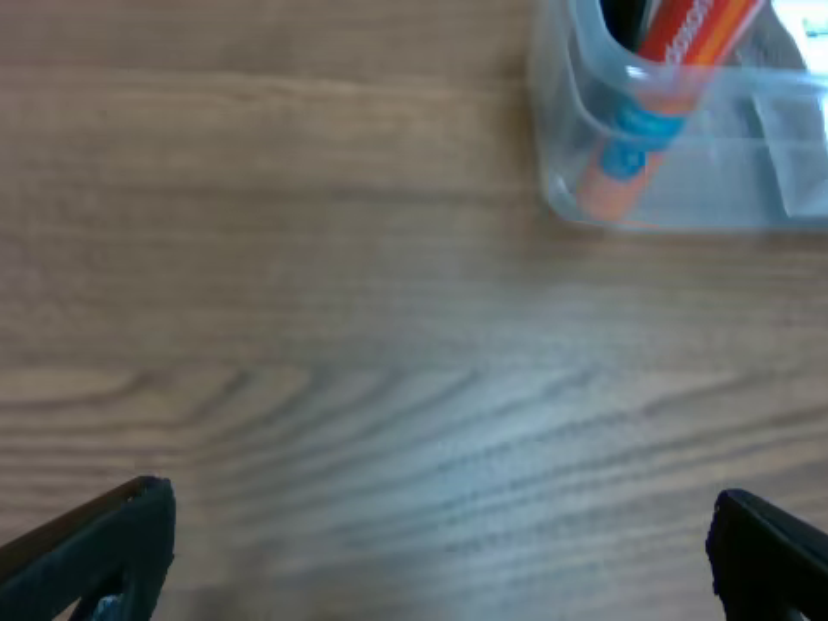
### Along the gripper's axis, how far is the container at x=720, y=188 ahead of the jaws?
209 millimetres

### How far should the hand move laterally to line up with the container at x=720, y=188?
right: 141 millimetres

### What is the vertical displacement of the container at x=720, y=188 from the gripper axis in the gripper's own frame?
up: 4 millimetres

